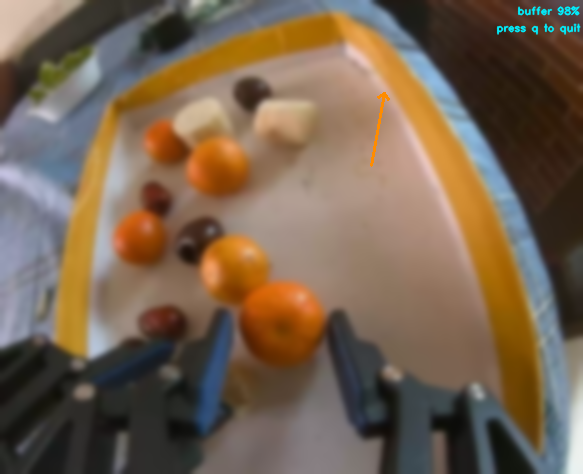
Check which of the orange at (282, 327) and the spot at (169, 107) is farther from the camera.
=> The spot at (169, 107).
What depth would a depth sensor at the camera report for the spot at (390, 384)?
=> About 0.074 m.
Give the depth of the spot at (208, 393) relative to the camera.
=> About 0.073 m.
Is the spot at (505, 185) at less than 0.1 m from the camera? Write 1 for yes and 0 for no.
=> 0
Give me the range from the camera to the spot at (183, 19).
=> About 0.306 m.
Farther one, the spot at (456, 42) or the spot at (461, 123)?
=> The spot at (456, 42).
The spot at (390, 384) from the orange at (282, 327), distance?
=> About 0.049 m.
